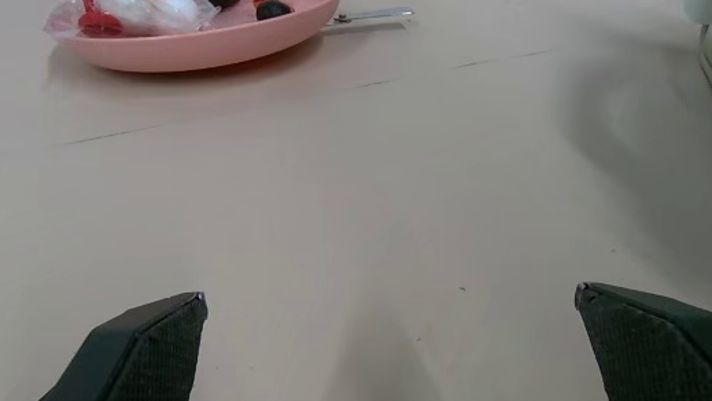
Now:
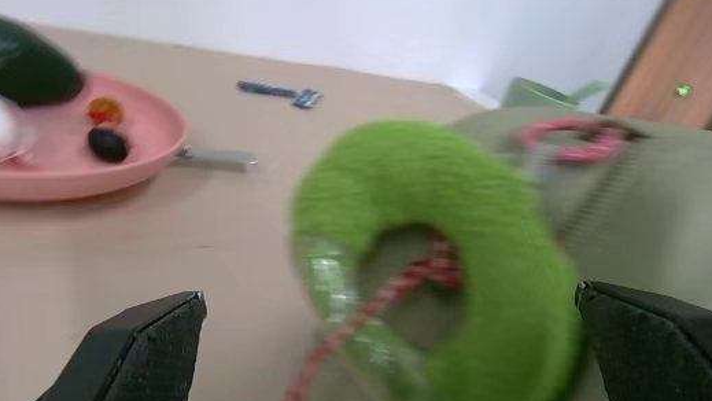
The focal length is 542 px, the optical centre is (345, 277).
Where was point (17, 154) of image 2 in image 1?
[202, 25]
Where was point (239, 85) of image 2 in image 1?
out of view
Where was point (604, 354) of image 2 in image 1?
on the gripper
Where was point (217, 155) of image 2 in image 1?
[373, 16]
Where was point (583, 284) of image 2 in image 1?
on the gripper
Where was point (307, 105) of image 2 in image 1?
out of view
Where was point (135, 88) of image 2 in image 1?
out of view
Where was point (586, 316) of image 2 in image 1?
on the gripper
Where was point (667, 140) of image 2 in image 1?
out of view
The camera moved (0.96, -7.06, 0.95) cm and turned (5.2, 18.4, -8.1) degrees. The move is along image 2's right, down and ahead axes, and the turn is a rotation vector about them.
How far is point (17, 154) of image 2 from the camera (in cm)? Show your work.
Same point in image 1: (202, 25)
Lens distortion: small
With the camera's turn undone = (202, 25) rotated by (-5.2, -18.4, 8.1) degrees = (43, 21)
Shift in y = 21 - 154 = -133 px
Pixels from centre = 21 - 277 = -256 px
Depth = (focal length * move down - pixels from centre * move ahead) / shift = (542 * (-7.06) - (-256) * 0.95) / (-133) = (-3826.52 - (-243.2)) / (-133) = -3583.32 / (-133) = 26.9 cm
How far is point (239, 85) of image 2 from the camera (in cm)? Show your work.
Same point in image 1: out of view, so can't triangulate
Depth by eye ~ 54.9 cm
